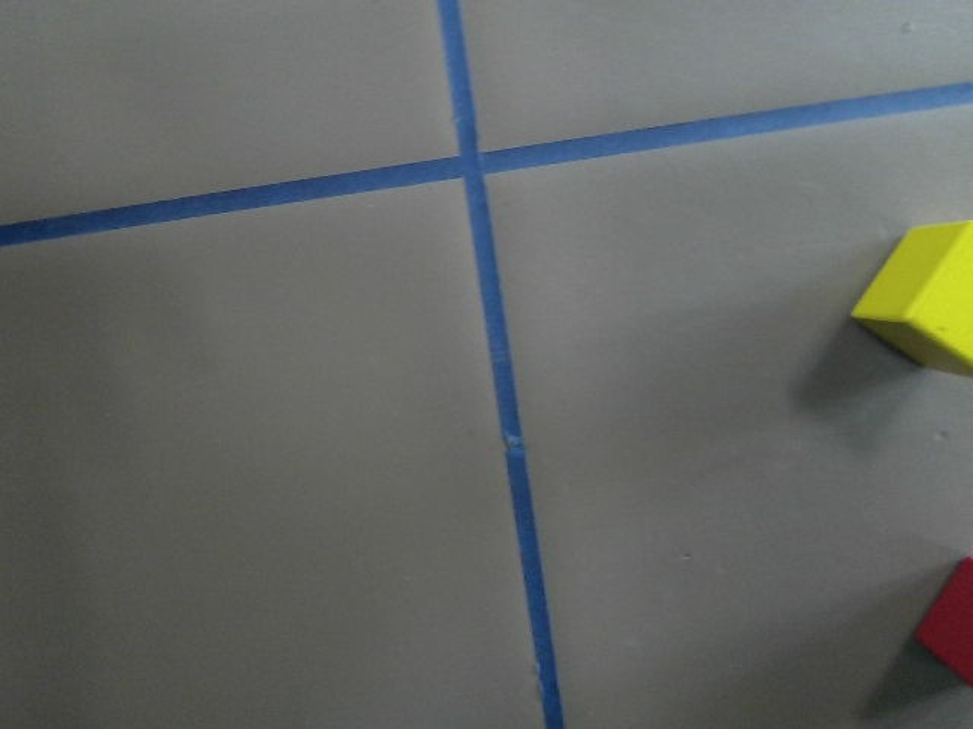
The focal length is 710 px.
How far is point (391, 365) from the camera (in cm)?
34.0
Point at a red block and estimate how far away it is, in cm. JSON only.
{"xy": [944, 631], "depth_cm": 33.6}
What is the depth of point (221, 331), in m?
0.340
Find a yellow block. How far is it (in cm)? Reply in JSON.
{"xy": [917, 304], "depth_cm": 28.5}
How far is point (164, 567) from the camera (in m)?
0.356
